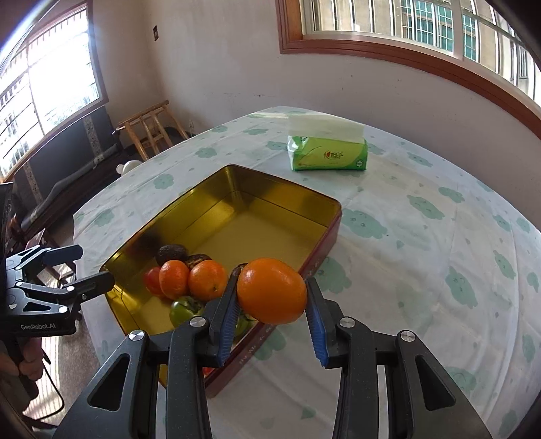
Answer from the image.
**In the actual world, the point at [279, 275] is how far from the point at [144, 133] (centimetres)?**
272.7 cm

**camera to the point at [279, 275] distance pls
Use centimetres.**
9.9 cm

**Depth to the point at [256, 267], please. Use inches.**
4.1 in

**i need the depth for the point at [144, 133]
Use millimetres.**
1998 mm

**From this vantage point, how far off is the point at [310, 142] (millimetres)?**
315 mm

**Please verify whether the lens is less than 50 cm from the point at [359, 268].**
Yes

